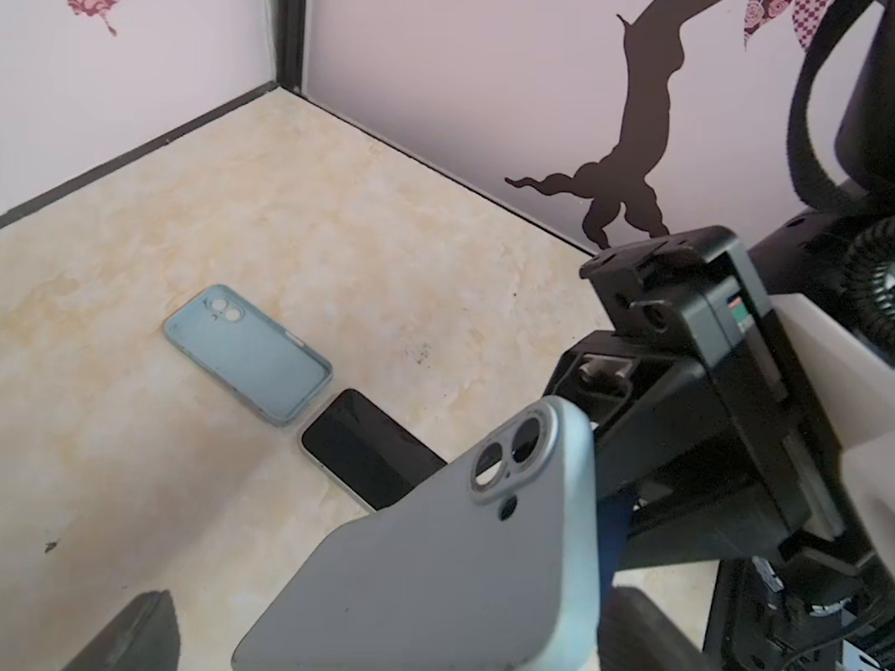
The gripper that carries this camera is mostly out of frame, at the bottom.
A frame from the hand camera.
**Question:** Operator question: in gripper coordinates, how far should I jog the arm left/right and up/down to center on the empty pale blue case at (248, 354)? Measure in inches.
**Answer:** Left by 4.8 in / down by 7.1 in

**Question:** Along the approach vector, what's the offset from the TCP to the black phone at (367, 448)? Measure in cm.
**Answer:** 30.3 cm

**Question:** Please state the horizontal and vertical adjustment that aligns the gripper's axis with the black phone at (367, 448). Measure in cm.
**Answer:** Left by 1.1 cm / down by 21.8 cm

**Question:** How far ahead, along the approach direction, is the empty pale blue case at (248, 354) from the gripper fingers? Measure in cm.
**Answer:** 37.7 cm

